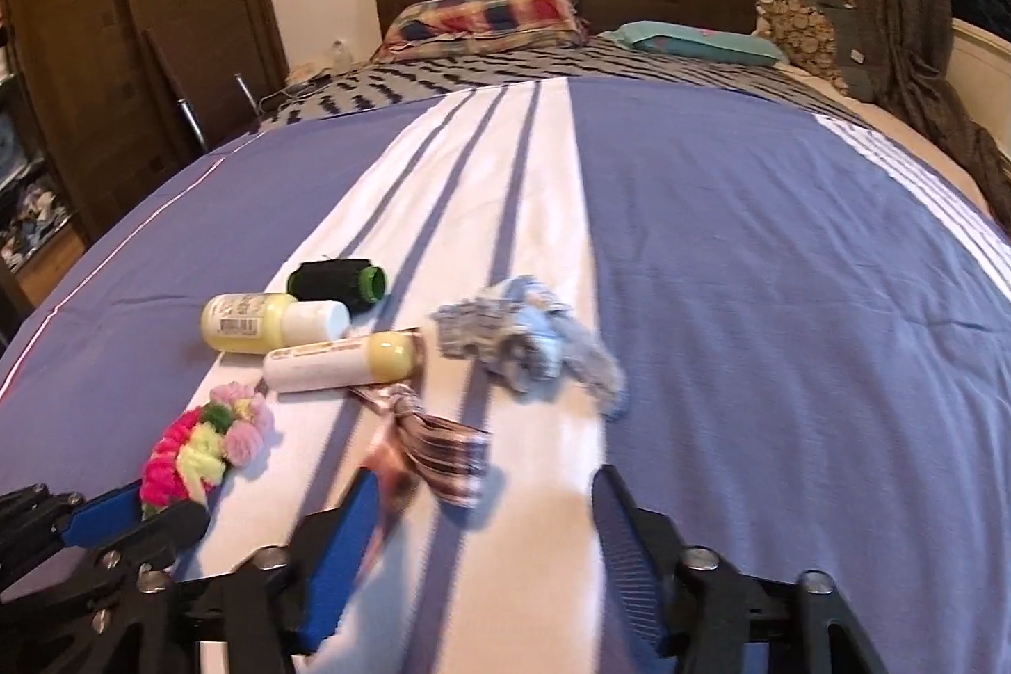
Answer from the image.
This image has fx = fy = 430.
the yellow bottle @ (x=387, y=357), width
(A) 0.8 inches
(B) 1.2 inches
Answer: (A) 0.8 inches
